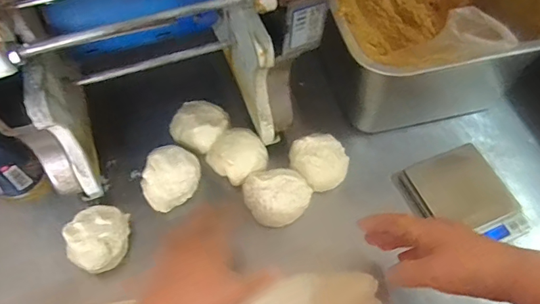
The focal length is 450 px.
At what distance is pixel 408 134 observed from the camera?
59.3 cm

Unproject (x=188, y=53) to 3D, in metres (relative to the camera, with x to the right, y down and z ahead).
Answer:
(-0.093, -0.111, 0.508)

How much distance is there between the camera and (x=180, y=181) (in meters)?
0.525

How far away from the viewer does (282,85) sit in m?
0.514

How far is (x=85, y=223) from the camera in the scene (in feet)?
1.611

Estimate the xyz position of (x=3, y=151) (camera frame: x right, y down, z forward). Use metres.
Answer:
(-0.287, -0.001, 0.482)

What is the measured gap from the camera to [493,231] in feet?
1.685

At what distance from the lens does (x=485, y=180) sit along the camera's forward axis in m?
0.548

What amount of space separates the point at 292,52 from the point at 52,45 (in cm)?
21.2

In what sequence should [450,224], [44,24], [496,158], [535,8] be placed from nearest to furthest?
[450,224] < [44,24] < [535,8] < [496,158]

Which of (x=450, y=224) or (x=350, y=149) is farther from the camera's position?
(x=350, y=149)

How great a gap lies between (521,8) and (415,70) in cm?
21.8

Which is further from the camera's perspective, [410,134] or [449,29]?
[410,134]

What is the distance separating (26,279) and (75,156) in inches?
9.10

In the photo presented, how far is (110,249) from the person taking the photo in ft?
1.602

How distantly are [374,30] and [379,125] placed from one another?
0.158 metres

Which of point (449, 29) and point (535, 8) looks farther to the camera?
point (535, 8)

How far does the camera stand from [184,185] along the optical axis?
528 mm

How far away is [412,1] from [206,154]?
0.373 m

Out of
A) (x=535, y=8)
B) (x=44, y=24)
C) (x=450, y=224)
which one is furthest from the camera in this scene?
(x=535, y=8)

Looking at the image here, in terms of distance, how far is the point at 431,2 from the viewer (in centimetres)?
66.3

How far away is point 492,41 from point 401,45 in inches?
7.98

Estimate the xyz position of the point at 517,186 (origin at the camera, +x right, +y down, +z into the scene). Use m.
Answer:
(0.324, 0.045, 0.587)
